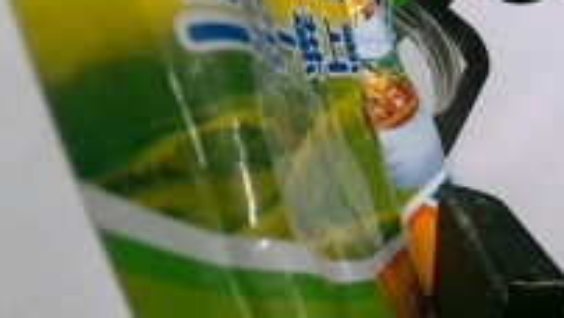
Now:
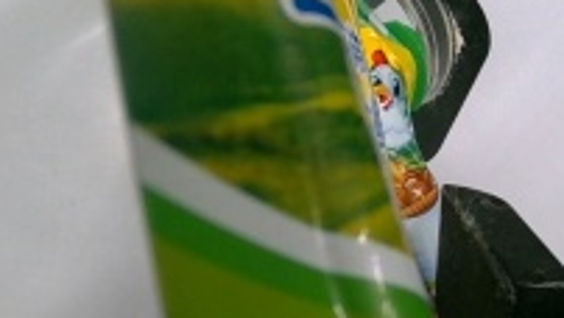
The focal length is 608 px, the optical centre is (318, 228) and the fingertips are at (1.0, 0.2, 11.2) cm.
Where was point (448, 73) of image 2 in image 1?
[453, 92]
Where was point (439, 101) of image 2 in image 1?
[447, 114]
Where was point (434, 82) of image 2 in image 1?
[442, 101]
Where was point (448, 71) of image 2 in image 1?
[453, 90]
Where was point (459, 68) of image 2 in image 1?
[463, 87]
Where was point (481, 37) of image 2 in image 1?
[481, 59]
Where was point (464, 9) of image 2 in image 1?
[466, 39]
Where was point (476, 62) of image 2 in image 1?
[477, 81]
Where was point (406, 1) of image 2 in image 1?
[416, 37]
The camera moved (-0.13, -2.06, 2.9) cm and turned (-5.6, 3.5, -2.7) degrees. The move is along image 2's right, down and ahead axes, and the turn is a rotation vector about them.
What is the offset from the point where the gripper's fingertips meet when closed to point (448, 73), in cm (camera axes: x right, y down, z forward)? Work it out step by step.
Same point in image 1: (453, 92)
Lens distortion: small
With the camera's turn undone = (453, 92) rotated by (5.6, -3.5, 2.7) degrees = (425, 36)
Shift in y = 36 - 73 = -37 px
Pixels from centre = 36 - 228 = -192 px
Depth = (focal length * move down - pixels from centre * move ahead) / shift = (608 * (-2.06) - (-192) * 2.9) / (-37) = (-1252.48 - (-556.8)) / (-37) = -695.68 / (-37) = 18.8 cm
Right of the camera = (x - centre x) * depth / focal length = (448 - 318) * 18.8 / 608 = 4.0 cm
Down from the camera = (y - centre y) * depth / focal length = (73 - 228) * 18.8 / 608 = -4.8 cm
Offset = (right, down, depth) - fingertips = (4.0, -4.8, 18.8) - (1.0, 0.2, 11.2) = (3.0, -5.0, 7.6) cm
If I closed now, would that point be between the fingertips? no
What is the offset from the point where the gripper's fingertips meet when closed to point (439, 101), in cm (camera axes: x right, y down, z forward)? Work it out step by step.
Same point in image 1: (447, 114)
Lens distortion: small
With the camera's turn undone = (447, 114) rotated by (5.6, -3.5, 2.7) degrees = (418, 58)
Shift in y = 58 - 101 = -43 px
Pixels from centre = 58 - 228 = -170 px
Depth = (focal length * move down - pixels from centre * move ahead) / shift = (608 * (-2.06) - (-170) * 2.9) / (-43) = (-1252.48 - (-493)) / (-43) = -759.48 / (-43) = 17.7 cm
Right of the camera = (x - centre x) * depth / focal length = (439 - 318) * 17.7 / 608 = 3.5 cm
Down from the camera = (y - centre y) * depth / focal length = (101 - 228) * 17.7 / 608 = -3.7 cm
Offset = (right, down, depth) - fingertips = (3.5, -3.7, 17.7) - (1.0, 0.2, 11.2) = (2.5, -3.9, 6.5) cm
If I closed now, would that point be between the fingertips? no
